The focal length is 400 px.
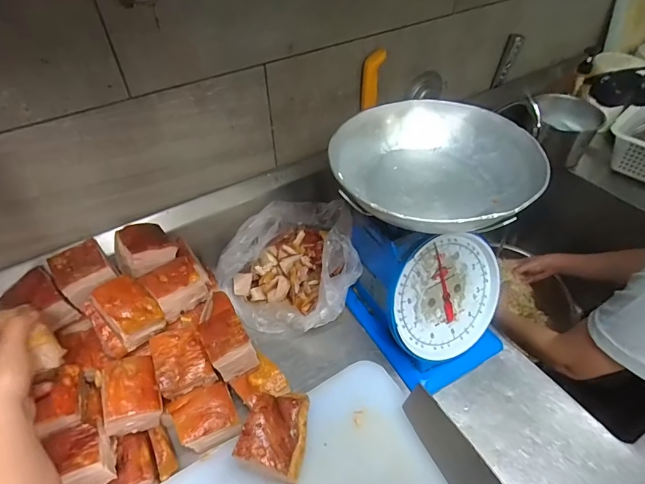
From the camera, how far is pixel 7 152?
50.4cm

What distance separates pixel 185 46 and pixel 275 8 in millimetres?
147

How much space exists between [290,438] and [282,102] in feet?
1.68

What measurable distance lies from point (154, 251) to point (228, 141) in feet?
0.71

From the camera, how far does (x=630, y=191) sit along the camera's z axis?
92.5 centimetres

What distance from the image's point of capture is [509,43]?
899 millimetres

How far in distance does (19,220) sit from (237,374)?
1.232 ft

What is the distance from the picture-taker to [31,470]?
357 mm

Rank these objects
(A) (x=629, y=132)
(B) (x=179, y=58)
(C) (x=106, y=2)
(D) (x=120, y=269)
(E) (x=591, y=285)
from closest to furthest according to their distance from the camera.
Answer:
1. (C) (x=106, y=2)
2. (B) (x=179, y=58)
3. (D) (x=120, y=269)
4. (A) (x=629, y=132)
5. (E) (x=591, y=285)

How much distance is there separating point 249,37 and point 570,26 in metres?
0.83

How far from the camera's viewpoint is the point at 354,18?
0.67 metres

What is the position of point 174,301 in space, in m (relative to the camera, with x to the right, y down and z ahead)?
(-0.207, 0.083, 0.561)

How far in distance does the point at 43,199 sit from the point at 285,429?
0.46 metres

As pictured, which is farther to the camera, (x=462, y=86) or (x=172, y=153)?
(x=462, y=86)

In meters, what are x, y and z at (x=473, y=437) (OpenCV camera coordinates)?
(0.214, 0.278, 0.569)

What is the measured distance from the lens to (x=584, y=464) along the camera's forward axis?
21.45 inches

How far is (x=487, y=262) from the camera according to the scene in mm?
621

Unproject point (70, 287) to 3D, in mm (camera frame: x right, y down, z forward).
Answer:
(-345, 62, 548)

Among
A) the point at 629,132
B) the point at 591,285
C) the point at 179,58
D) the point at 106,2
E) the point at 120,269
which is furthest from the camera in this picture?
the point at 591,285

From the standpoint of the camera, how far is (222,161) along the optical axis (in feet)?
2.24

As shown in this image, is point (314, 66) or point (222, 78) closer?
point (222, 78)

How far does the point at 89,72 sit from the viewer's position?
0.50 metres

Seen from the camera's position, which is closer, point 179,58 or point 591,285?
point 179,58
